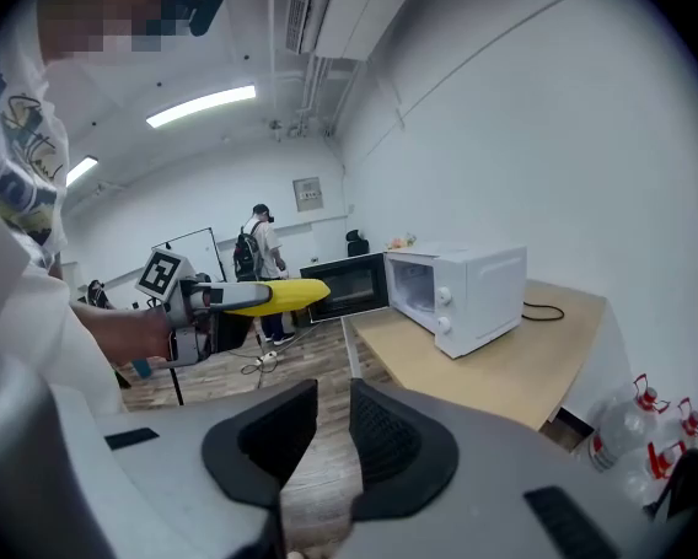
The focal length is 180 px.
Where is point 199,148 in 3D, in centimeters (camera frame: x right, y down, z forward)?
(-227.4, -210.2, 205.6)

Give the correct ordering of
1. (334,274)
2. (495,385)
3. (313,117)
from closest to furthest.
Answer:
(495,385), (334,274), (313,117)

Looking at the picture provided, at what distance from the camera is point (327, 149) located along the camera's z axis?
2790 mm

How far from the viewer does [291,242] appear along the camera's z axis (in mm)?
2919

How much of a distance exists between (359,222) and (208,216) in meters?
2.39

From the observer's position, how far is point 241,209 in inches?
100.44

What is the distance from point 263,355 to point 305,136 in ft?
10.97

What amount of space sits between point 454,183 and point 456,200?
0.401 ft

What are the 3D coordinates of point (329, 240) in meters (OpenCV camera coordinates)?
(-0.316, -0.664, 3.091)

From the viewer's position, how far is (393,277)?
756 mm

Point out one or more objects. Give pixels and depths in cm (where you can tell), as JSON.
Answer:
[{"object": "person", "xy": [261, 263]}, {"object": "microwave", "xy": [462, 293], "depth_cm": 37.1}, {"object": "corn", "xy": [278, 295], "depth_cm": 23.6}]

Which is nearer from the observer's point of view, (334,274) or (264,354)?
(334,274)

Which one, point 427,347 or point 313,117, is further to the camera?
point 313,117

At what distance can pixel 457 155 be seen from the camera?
1053 mm

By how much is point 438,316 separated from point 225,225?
3118 millimetres

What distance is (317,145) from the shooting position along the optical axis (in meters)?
2.74

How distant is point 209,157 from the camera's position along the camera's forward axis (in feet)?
7.29

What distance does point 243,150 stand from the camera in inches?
93.94
